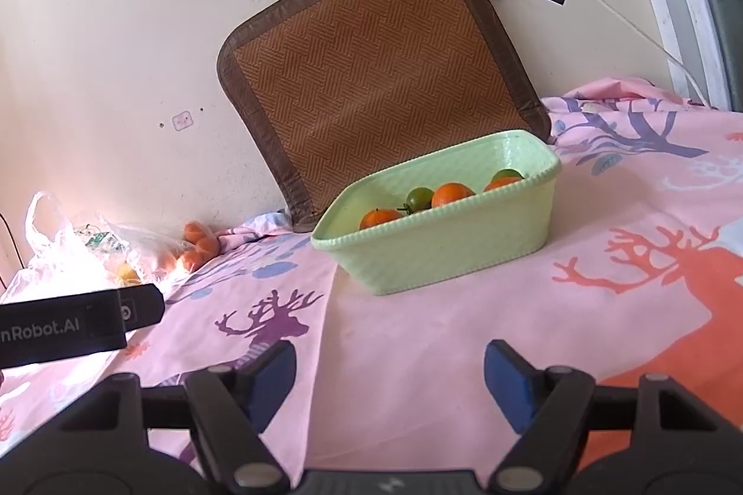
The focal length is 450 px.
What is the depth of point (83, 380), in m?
0.34
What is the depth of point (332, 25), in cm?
53.3
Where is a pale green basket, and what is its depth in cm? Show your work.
Pixel: (498, 226)
Opposite edges: (325, 251), (555, 180)
Size in pixels = sqrt((555 - 325)**2 + (251 - 180)**2) = 241 px
Real size ~ 14.3 cm
Distance = focal length * real size / size in pixels = 450 * 14.3 / 241 = 26.7 cm
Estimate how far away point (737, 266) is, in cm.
17.2
